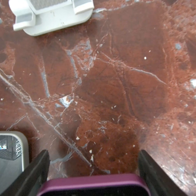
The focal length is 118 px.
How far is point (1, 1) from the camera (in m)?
0.118
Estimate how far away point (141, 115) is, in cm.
9.9
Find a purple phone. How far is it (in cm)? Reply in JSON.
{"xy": [94, 185], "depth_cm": 6.9}
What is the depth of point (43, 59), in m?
0.111
